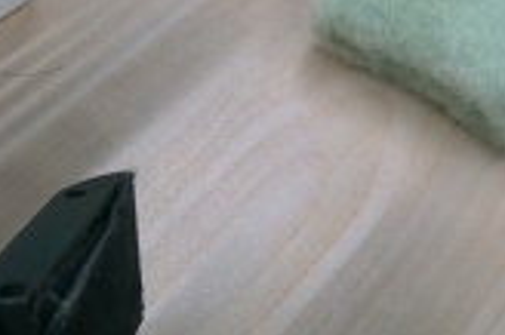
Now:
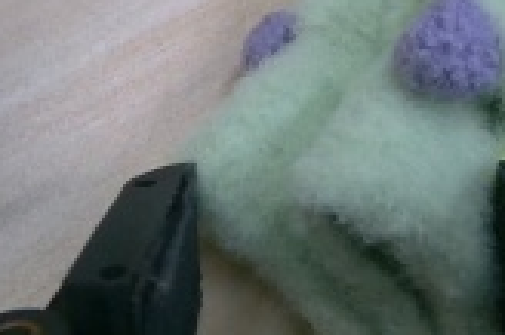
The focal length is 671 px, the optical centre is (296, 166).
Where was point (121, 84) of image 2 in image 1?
out of view
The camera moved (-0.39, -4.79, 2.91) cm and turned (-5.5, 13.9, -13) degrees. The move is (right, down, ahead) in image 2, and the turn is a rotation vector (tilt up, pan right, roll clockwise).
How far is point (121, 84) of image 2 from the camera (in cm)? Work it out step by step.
Same point in image 1: out of view, so can't triangulate
Depth by eye: about 12.0 cm
